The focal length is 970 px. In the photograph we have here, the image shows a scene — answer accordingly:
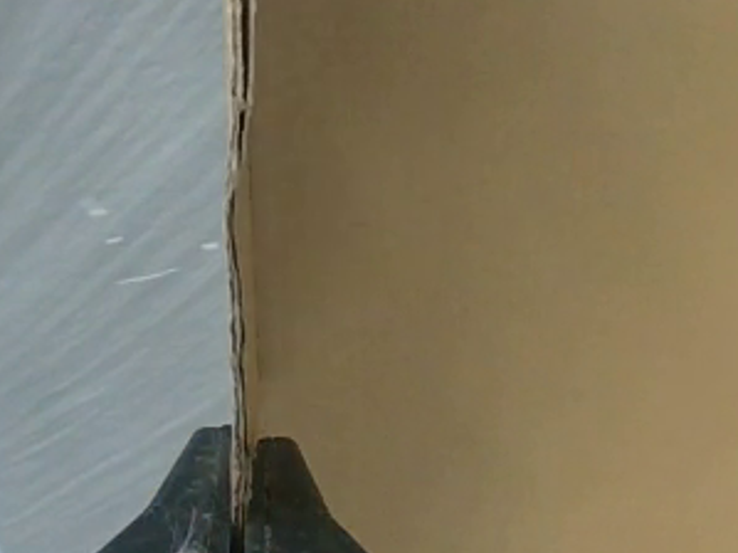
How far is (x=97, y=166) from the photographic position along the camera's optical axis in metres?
0.413

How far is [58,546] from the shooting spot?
0.523 meters

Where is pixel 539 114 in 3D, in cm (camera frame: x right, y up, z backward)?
(3.0, 2.9, -18.1)

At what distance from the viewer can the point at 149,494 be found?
46.6 cm

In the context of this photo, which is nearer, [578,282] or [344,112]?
[344,112]

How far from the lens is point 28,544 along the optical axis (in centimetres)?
54.0

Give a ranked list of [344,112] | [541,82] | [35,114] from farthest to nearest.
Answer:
1. [35,114]
2. [541,82]
3. [344,112]

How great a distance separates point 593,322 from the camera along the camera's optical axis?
7.74 inches

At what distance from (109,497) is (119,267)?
0.436 feet

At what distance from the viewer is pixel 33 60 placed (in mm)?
414

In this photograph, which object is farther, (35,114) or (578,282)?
(35,114)

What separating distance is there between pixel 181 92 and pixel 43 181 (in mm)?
99

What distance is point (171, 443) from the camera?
1.462 ft

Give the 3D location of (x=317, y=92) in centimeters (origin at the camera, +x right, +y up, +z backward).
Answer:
(-0.9, 2.9, -15.4)

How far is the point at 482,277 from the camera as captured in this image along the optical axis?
0.179 m

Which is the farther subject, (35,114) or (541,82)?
(35,114)

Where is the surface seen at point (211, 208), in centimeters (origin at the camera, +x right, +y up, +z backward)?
(-6.4, 2.7, -38.9)

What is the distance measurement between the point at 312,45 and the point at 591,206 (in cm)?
6.8

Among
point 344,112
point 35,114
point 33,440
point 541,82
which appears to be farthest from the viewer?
point 33,440

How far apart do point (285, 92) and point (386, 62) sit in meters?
0.021

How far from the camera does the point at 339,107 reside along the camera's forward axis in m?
0.158

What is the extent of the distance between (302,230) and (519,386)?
0.190ft
